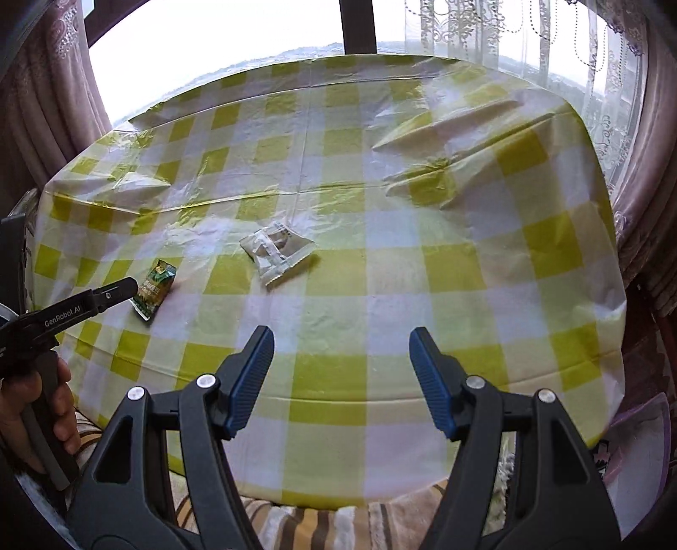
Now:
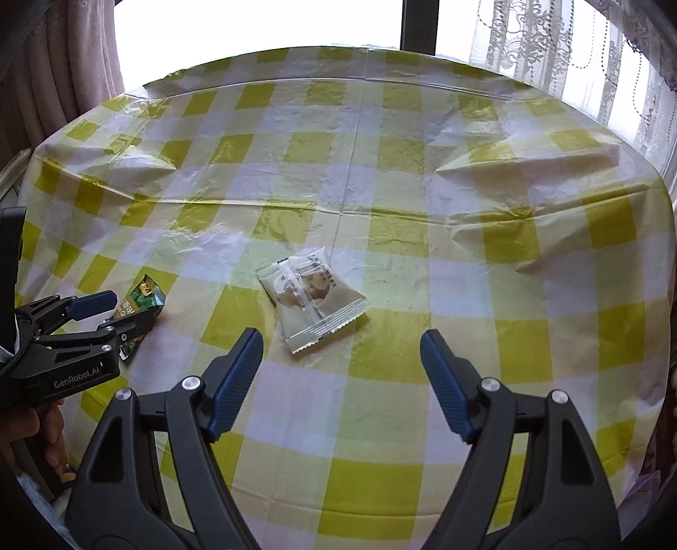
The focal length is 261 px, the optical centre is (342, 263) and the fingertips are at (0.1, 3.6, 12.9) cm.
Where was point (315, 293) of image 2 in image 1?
[278, 244]
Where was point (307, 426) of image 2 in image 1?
[277, 333]
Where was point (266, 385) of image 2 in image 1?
[249, 312]
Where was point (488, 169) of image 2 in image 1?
[411, 136]
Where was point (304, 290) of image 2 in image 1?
[271, 245]
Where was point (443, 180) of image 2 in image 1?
[376, 153]
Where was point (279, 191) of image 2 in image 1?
[252, 186]
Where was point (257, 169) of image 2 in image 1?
[234, 173]
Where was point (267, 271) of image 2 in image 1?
[246, 240]
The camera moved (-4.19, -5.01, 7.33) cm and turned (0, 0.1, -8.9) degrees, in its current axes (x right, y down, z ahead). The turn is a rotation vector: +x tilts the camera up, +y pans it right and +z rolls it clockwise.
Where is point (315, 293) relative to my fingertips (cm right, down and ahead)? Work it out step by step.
Same point in image 1: (278, 244)
Lens distortion: small
With the camera's turn undone = (278, 244) rotated by (0, -0.1, 8.9) degrees = (281, 234)
Parallax in y = 234 - 293 = -59 px
Pixels from centre = 234 - 263 = -29 px
Depth = (focal length · move down - pixels from centre · move ahead) / parallax = (261 · (-5.01) - (-29) · 7.33) / (-59) = (-1307.61 - (-212.57)) / (-59) = -1095.04 / (-59) = 18.6 cm
Right of the camera = (x - centre x) · depth / focal length = (315 - 342) · 18.6 / 261 = -1.9 cm
Down from the camera = (y - centre y) · depth / focal length = (293 - 263) · 18.6 / 261 = 2.1 cm
Offset = (right, down, depth) - fingertips = (-1.9, 2.1, 18.6) - (0.1, 3.6, 12.9) = (-2.0, -1.5, 5.7) cm
Between the fingers? no
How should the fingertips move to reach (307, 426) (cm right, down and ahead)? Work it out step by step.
Same point in image 1: (277, 333)
Lens distortion: too large to triangulate
Depth by eye ≈ 13.7 cm
Right of the camera ≈ -2.1 cm
Down from the camera ≈ 10.0 cm
Offset = (right, down, depth) - fingertips = (-2.1, 10.0, 13.7) - (0.1, 3.6, 12.9) = (-2.2, 6.4, 0.8) cm
Between the fingers? no
